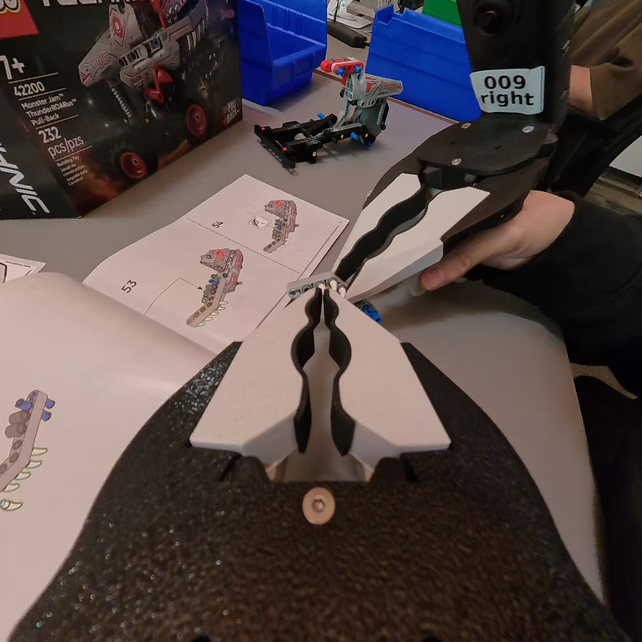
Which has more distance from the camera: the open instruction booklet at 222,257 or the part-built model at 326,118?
the part-built model
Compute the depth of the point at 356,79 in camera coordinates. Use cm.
Roughly 30.1 centimeters from the viewpoint.
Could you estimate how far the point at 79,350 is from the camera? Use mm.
134 millimeters.
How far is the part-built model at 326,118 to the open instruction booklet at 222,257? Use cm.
approx 24.5 centimeters
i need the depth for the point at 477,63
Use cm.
Roughly 15.6 centimeters.
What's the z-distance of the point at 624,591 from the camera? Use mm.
The camera is 142 millimeters from the point at 624,591.
